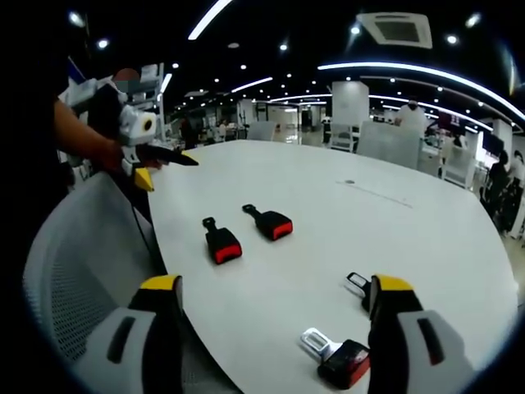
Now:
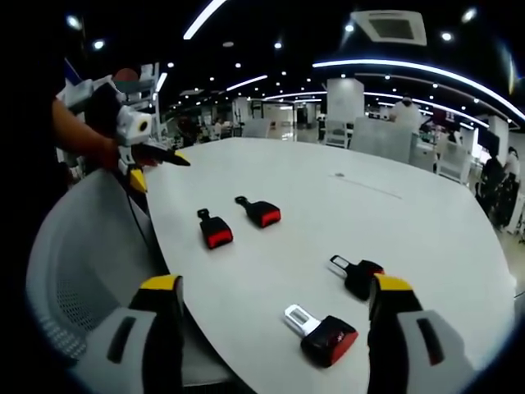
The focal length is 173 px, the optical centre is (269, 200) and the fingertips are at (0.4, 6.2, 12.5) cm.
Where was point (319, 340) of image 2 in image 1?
[337, 364]
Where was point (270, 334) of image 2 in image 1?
[285, 358]
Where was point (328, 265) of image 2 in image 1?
[344, 283]
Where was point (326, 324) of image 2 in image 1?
[344, 348]
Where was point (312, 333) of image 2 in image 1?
[331, 358]
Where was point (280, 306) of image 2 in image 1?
[296, 329]
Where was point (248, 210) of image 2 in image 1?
[257, 220]
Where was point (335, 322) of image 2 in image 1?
[353, 346]
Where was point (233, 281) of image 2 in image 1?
[243, 301]
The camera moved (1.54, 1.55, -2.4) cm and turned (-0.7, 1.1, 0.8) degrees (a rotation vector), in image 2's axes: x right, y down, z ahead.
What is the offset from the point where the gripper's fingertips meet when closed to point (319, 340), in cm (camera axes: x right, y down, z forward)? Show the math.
Same point in image 1: (337, 364)
Lens distortion: too large to triangulate
Depth by eye ≈ 12.3 cm
Right of the camera ≈ 4.9 cm
Down from the camera ≈ 13.6 cm
Offset = (right, down, depth) - fingertips = (4.9, 13.6, 12.3) - (0.4, 6.2, 12.5) = (4.5, 7.4, -0.2) cm
Between the fingers? no
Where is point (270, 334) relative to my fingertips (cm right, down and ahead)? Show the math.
Same point in image 1: (285, 358)
Lens distortion: too large to triangulate
Depth by eye ≈ 15.3 cm
Right of the camera ≈ 0.1 cm
Down from the camera ≈ 15.1 cm
Offset = (right, down, depth) - fingertips = (0.1, 15.1, 15.3) - (0.4, 6.2, 12.5) = (-0.3, 8.9, 2.8) cm
Between the fingers? no
